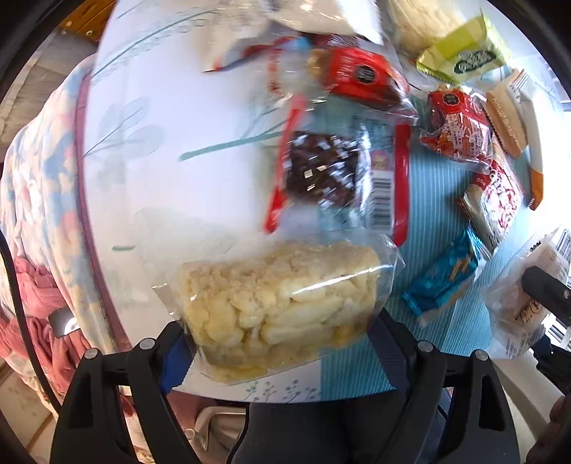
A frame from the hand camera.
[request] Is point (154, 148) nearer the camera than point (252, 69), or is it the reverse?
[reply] It's point (252, 69).
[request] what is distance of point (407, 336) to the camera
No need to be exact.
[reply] Point (407, 336) sits about 76 millimeters away.
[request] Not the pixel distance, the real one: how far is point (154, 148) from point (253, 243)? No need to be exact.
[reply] That's roughly 78 millimeters.
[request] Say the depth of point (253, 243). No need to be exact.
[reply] Around 107 millimeters.
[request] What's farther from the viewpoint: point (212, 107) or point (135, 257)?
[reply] Point (135, 257) is further.
